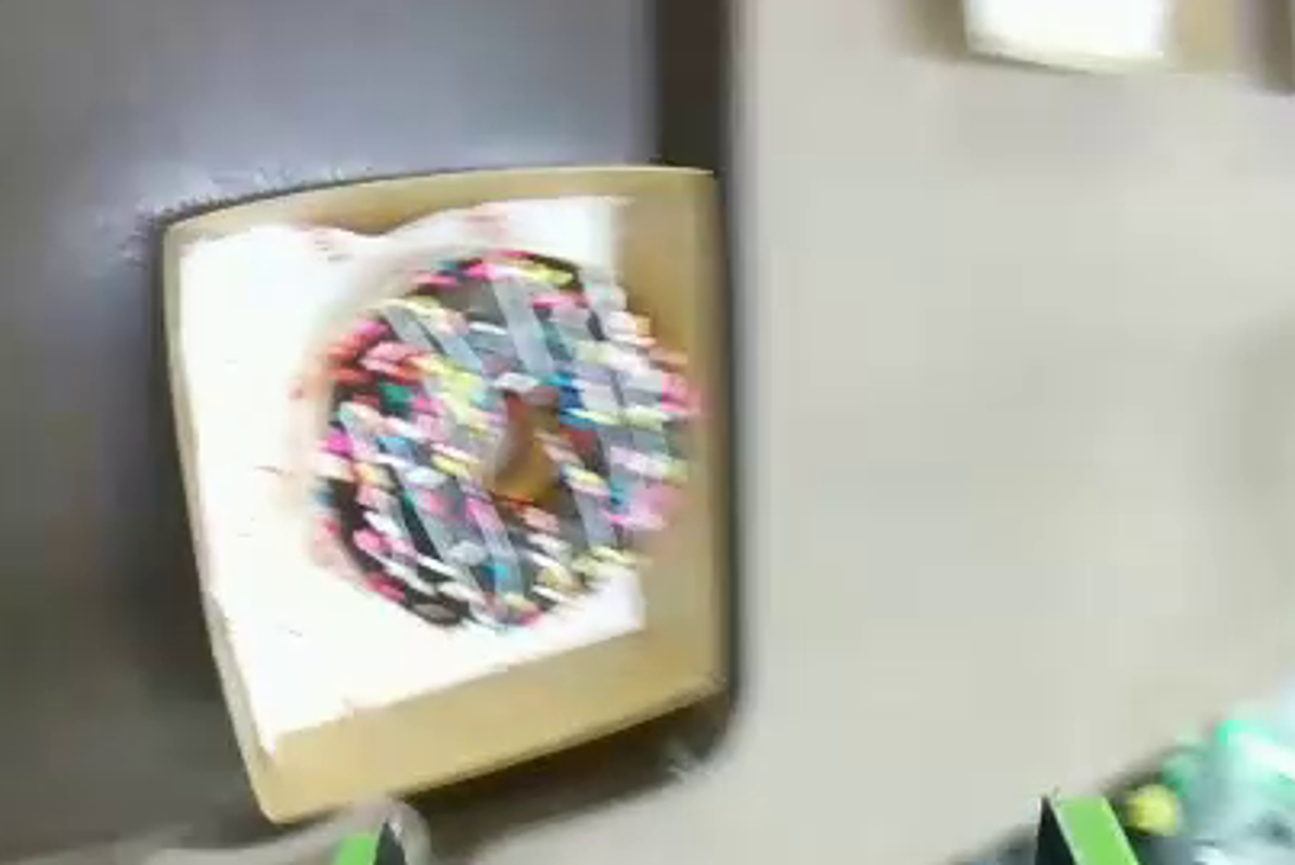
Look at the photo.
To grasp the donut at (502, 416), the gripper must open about 9cm.
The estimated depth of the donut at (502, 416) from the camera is 27cm.
